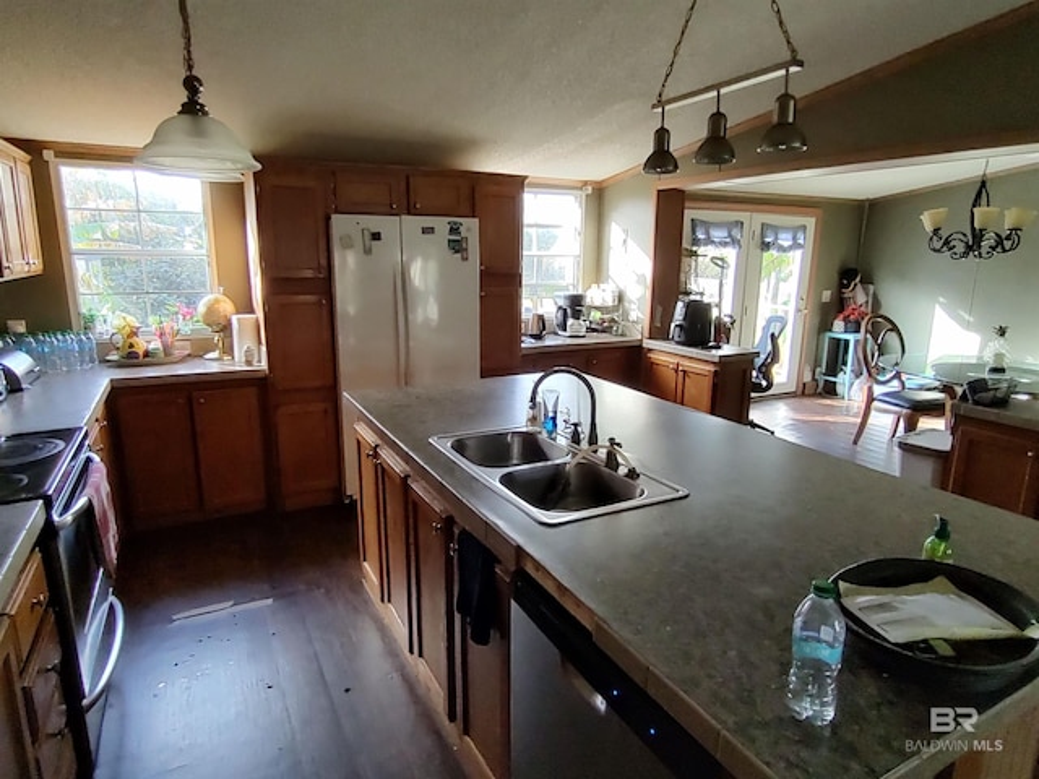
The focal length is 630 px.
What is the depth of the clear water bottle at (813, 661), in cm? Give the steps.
Edges: (824, 580), (809, 723)
True span ≈ 20.1 cm
Apparent span = sqrt((824 - 809)^2 + (723 - 580)^2) = 144 px
Depth = focal length * true span / apparent span = 630 * 20.1 / 144 = 87.9 cm
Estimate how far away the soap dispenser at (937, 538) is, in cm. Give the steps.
Edges: (940, 515), (935, 561)
True span ≈ 8.9 cm
Apparent span = sqrt((940 - 935)^2 + (561 - 515)^2) = 46 px
Depth = focal length * true span / apparent span = 630 * 8.9 / 46 = 121.9 cm
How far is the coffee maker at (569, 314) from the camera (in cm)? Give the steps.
Edges: (569, 293), (569, 335)
True span ≈ 32.8 cm
Apparent span = 335 - 293 = 42 px
Depth = focal length * true span / apparent span = 630 * 32.8 / 42 = 492.0 cm
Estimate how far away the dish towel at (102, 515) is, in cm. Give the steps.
Edges: (89, 453), (114, 577)
True span ≈ 41.8 cm
Apparent span = sqrt((114 - 89)^2 + (577 - 453)^2) = 126 px
Depth = focal length * true span / apparent span = 630 * 41.8 / 126 = 209.0 cm
